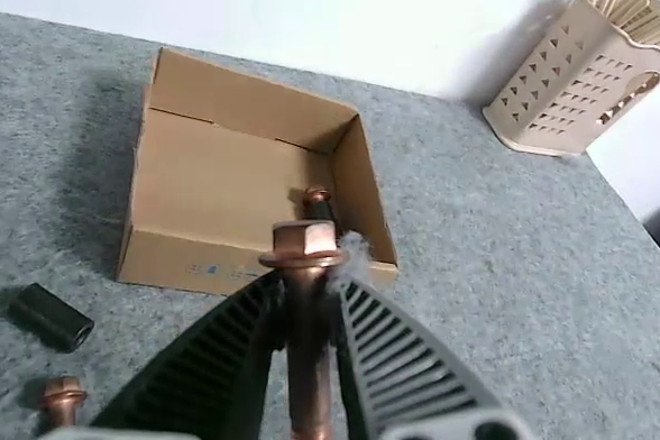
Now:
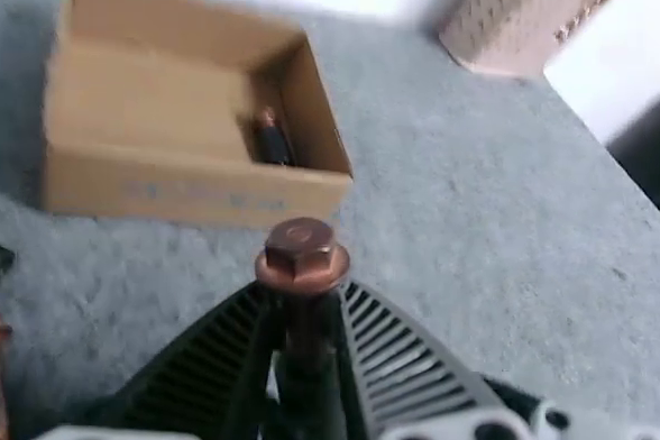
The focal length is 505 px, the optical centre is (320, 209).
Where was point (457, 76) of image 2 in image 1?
[499, 153]
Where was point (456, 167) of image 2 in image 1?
[494, 247]
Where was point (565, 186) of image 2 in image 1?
[602, 271]
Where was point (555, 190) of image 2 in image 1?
[592, 274]
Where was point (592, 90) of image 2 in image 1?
[634, 167]
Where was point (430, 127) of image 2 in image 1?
[471, 204]
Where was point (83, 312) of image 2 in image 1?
hidden
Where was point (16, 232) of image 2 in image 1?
[93, 300]
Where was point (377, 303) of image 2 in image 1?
on the gripper
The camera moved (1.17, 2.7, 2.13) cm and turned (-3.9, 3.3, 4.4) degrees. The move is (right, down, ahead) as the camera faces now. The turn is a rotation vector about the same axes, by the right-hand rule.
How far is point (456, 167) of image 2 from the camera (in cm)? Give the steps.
Match in image 1: (494, 247)
Lens distortion: small
With the camera's turn undone = (494, 247) rotated by (3.9, -3.3, -4.4) degrees = (463, 200)
Disparity in y = 200 - 167 = 33 px
Pixels from centre = 200 - 209 = -9 px
Depth = (focal length × move down - pixels from centre × move ahead) / disparity = (505 × 2.7 - (-9) × 2.13) / 33 = (1363.5 - (-19.17)) / 33 = 1382.67 / 33 = 41.9 cm
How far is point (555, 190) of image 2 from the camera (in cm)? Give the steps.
Match in image 1: (592, 274)
Lens distortion: small
With the camera's turn undone = (592, 274) rotated by (3.9, -3.3, -4.4) degrees = (557, 219)
Disparity in y = 219 - 190 = 29 px
Pixels from centre = 219 - 209 = 10 px
Depth = (focal length × move down - pixels from centre × move ahead) / disparity = (505 × 2.7 - 10 × 2.13) / 29 = (1363.5 - 21.3) / 29 = 1342.2 / 29 = 46.3 cm
